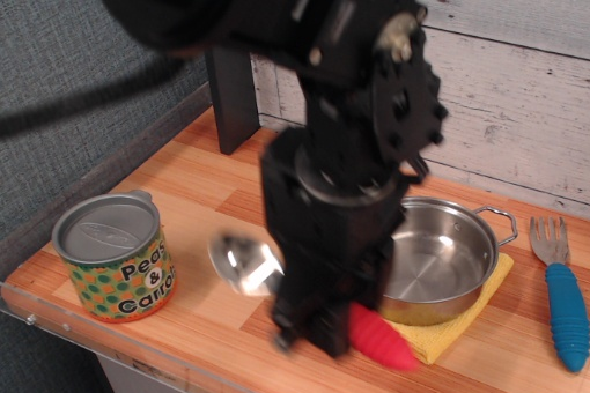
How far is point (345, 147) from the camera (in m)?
0.26
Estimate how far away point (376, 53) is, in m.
0.22
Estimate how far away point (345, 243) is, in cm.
29.6
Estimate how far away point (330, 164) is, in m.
0.27
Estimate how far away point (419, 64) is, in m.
0.24
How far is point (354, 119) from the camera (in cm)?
24.9
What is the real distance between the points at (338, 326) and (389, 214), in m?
0.06
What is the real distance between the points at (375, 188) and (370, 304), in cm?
10.7
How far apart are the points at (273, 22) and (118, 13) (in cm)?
4.0
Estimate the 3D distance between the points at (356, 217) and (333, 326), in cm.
5.7
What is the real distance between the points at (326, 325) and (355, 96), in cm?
10.9
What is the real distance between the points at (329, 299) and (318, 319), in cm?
1.2
